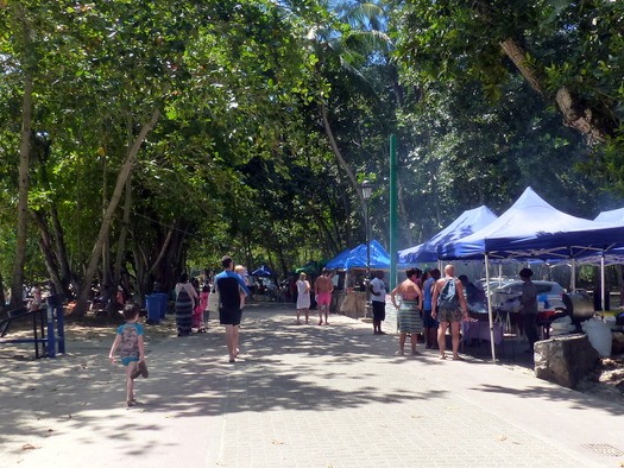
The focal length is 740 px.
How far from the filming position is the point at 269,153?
70.2 ft

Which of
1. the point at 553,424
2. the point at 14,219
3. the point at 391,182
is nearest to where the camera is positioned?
the point at 553,424

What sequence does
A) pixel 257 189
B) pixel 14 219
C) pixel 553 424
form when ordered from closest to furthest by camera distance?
1. pixel 553 424
2. pixel 14 219
3. pixel 257 189

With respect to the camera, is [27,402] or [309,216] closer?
[27,402]

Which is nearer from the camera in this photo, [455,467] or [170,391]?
[455,467]

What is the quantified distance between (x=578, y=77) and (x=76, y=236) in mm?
21791

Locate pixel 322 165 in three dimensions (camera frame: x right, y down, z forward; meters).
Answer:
(0.49, -3.22, 35.34)

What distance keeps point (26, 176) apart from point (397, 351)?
9.66 metres

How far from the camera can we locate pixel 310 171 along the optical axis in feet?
112

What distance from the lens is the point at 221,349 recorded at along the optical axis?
15.0m

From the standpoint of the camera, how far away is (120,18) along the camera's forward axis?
533 inches

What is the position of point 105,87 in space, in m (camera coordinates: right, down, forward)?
(-4.26, -3.02, 15.23)

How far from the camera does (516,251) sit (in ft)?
44.0

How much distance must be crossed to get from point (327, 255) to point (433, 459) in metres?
38.1

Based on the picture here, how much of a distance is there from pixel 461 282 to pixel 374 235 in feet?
84.1

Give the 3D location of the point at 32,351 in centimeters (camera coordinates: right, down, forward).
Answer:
(-567, 237, 1468)

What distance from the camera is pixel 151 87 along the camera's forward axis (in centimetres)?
1546

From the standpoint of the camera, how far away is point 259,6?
616 inches

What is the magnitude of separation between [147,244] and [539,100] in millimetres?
18336

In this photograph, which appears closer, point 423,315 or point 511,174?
point 423,315

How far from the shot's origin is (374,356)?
13.5 metres

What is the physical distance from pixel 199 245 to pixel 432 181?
18.1 meters

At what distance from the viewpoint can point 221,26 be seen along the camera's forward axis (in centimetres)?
1497
